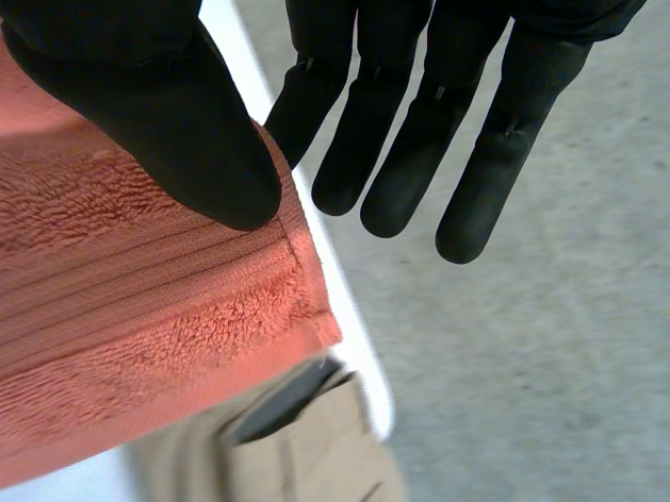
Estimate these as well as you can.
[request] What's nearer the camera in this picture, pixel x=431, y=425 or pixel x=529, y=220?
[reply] pixel x=529, y=220
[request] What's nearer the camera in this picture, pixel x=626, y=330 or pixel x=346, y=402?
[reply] pixel x=346, y=402
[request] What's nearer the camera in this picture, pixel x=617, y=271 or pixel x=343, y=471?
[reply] pixel x=343, y=471
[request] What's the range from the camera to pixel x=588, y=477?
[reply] 61.2 centimeters
